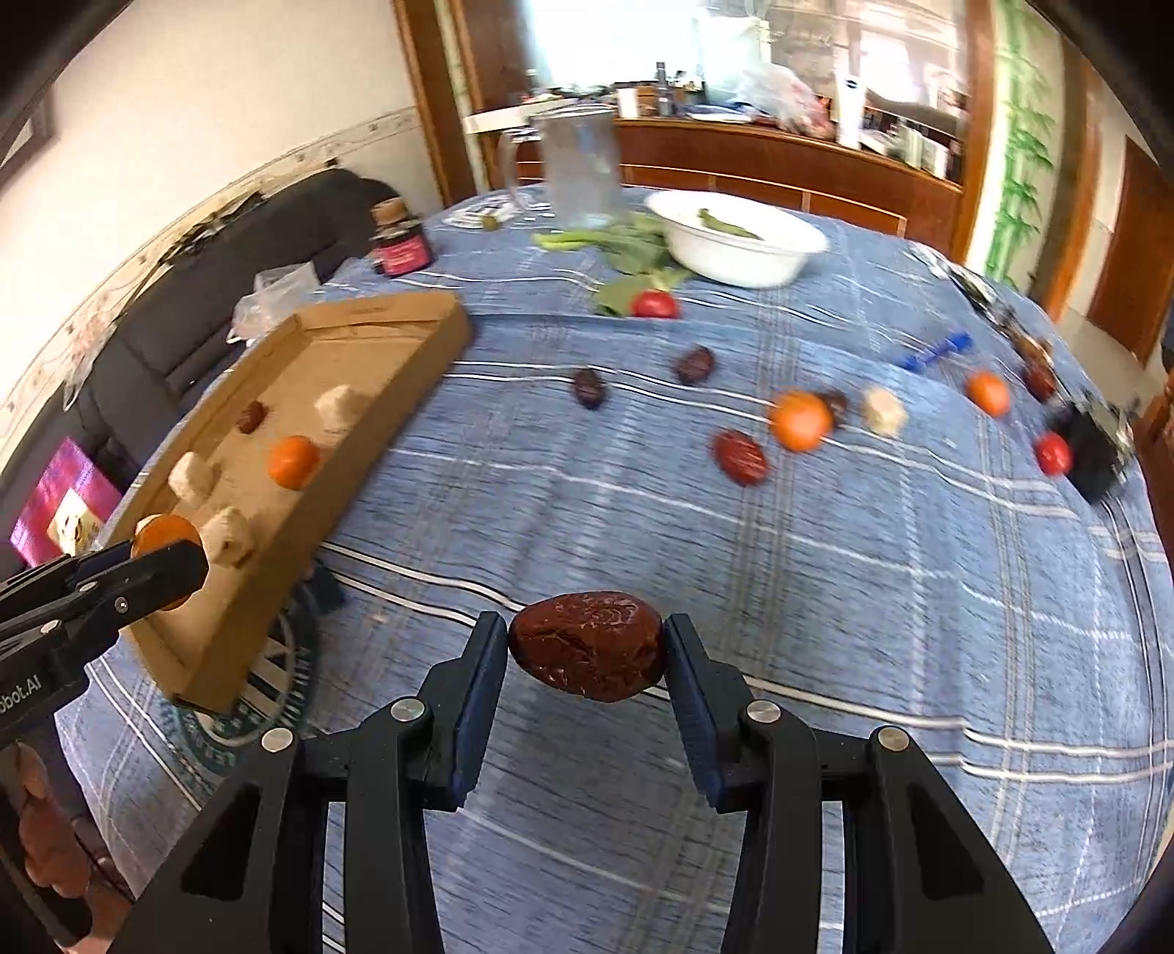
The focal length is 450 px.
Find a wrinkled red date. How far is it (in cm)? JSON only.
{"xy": [596, 647], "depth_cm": 10.3}
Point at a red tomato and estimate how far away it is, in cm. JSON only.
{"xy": [654, 303], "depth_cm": 27.5}
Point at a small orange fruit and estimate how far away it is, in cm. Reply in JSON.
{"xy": [800, 419], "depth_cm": 20.1}
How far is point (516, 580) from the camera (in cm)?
19.1
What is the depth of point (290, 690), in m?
0.167
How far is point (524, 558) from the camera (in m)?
0.197
